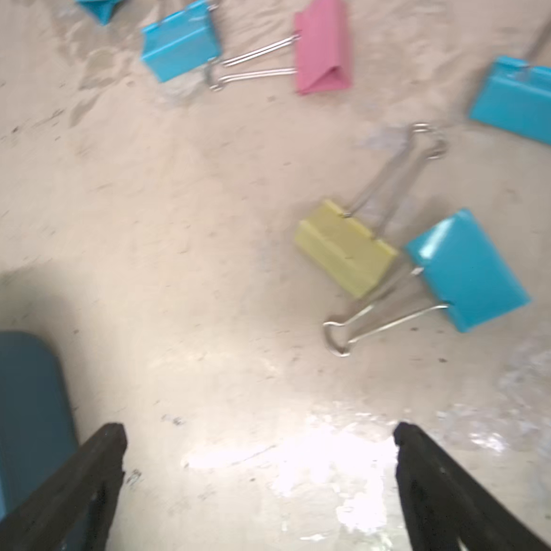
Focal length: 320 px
- If the picture were flipped upside down, would the blue binder clip at <537, 103> be above the pale yellow folding binder clip at <348, 249>? Answer in JSON.
- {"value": "no"}
- In a left-right flipped copy of this picture, which side would the pale yellow folding binder clip at <348, 249> be on relative to the blue binder clip at <537, 103>, right or left? Answer in JSON.
- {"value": "right"}
- To move the blue binder clip at <537, 103> closer to the middle of the picture, which way would it have to go, left or right? Answer in JSON.
- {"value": "left"}
